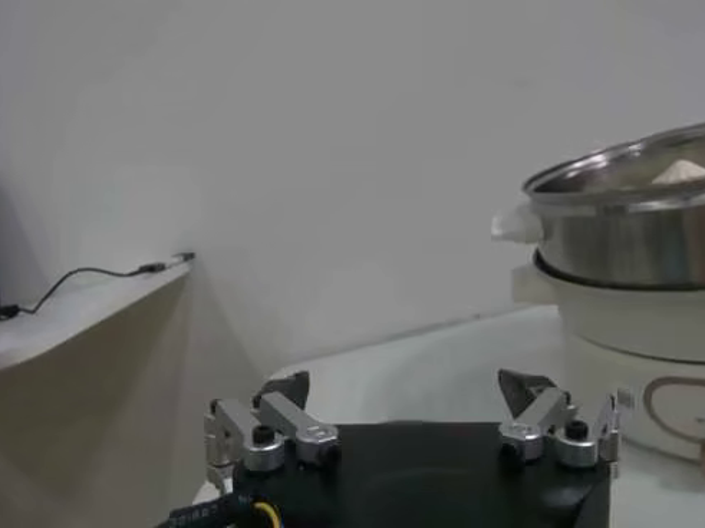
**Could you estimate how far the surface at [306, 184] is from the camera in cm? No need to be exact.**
72 centimeters or so.

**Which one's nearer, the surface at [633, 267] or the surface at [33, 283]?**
The surface at [633, 267].

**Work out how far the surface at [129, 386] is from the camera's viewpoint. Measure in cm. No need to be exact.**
The camera is 85 centimeters from the surface at [129, 386].

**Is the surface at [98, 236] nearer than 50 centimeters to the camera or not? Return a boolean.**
False

